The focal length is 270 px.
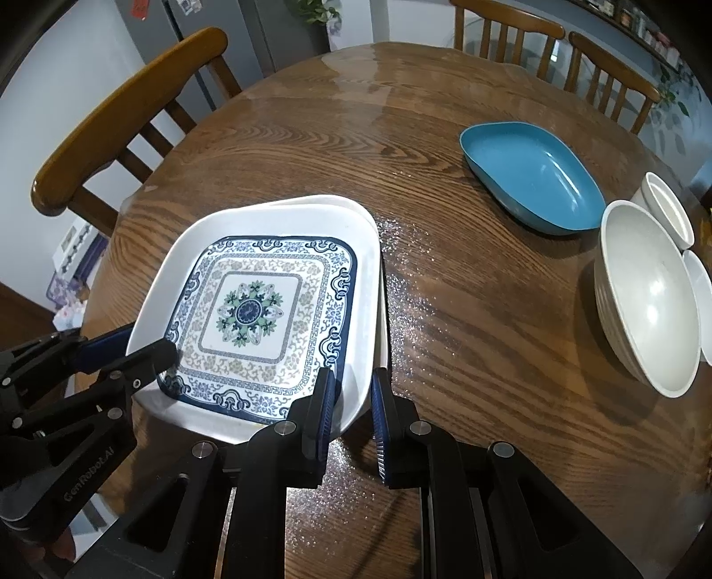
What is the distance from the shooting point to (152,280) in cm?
19.0

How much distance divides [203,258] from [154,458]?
148 mm

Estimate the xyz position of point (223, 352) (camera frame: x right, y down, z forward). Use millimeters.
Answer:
(-69, 25, 134)

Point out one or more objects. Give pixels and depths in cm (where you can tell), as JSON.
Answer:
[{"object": "large white bowl", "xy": [645, 298]}, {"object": "plain white plate", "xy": [329, 199], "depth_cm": 15.3}, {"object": "smaller white bowl", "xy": [667, 209]}, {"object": "blue oval dish", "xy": [531, 177], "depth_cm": 18.9}]

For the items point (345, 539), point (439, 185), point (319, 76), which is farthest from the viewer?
point (319, 76)

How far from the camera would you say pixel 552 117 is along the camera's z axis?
23.3cm

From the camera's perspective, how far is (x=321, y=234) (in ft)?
0.50

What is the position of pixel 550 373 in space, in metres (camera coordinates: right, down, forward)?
(0.124, 0.043, 0.136)

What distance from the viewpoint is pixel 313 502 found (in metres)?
0.12

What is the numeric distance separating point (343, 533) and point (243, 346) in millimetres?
121

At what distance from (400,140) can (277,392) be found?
9.05 inches

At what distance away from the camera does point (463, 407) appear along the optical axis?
0.448 ft

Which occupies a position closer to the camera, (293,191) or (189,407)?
(189,407)

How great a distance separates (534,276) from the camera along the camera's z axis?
15.9 centimetres

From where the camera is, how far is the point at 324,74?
0.983 feet

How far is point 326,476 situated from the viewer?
129 mm

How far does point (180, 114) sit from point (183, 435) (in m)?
0.50

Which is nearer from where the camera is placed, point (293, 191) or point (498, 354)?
point (498, 354)
